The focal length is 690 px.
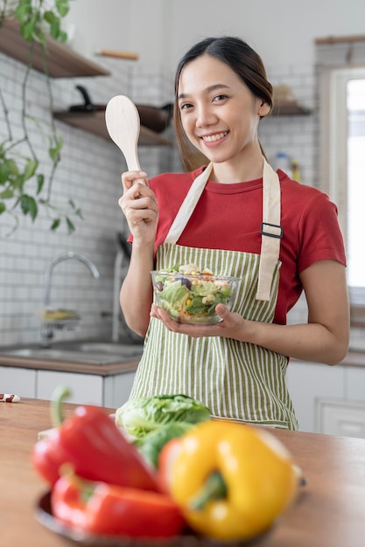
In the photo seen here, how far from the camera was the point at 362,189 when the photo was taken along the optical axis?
162 inches

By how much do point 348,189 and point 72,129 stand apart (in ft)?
5.48

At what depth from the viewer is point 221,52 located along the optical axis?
1.61 meters

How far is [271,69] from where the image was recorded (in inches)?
168

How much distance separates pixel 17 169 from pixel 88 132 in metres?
1.18

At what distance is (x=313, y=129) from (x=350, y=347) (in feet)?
4.36

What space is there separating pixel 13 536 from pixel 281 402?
3.14 ft

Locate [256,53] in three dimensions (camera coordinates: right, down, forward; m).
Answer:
(0.18, -0.54, 1.67)

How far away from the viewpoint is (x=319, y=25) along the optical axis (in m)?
4.16

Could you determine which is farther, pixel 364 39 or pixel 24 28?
pixel 364 39

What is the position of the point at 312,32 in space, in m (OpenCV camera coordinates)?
(0.79, -1.47, 4.18)

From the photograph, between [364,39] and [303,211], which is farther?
[364,39]

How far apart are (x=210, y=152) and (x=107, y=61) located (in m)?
2.67

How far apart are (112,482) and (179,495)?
3.4 inches

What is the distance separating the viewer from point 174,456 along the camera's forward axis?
2.08ft

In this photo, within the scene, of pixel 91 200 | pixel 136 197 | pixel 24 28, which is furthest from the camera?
pixel 91 200

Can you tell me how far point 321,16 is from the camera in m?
4.15

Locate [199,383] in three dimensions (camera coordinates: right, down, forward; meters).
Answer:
(0.04, 0.25, 1.57)

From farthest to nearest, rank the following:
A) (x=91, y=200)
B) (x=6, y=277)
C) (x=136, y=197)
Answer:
1. (x=91, y=200)
2. (x=6, y=277)
3. (x=136, y=197)

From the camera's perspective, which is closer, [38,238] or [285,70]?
[38,238]

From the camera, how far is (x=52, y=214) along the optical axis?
11.6 feet

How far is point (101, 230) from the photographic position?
13.4ft

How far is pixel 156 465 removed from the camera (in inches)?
30.7
